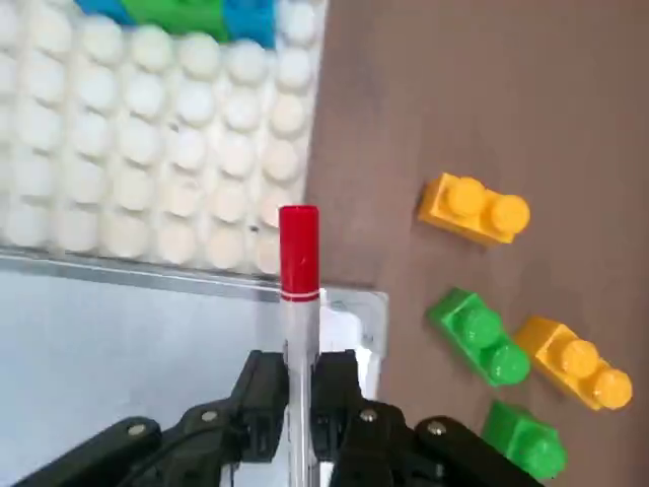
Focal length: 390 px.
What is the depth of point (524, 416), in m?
0.285
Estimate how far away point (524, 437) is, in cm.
26.9
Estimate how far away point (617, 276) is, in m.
0.318
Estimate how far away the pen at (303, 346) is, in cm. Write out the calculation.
True span ≈ 1.2 cm
Edges: (285, 346), (318, 346)
Span in the image = 318 - 285 = 33 px
Depth = focal length · true span / span in the image = 390 · 1.2 / 33 = 14.2 cm
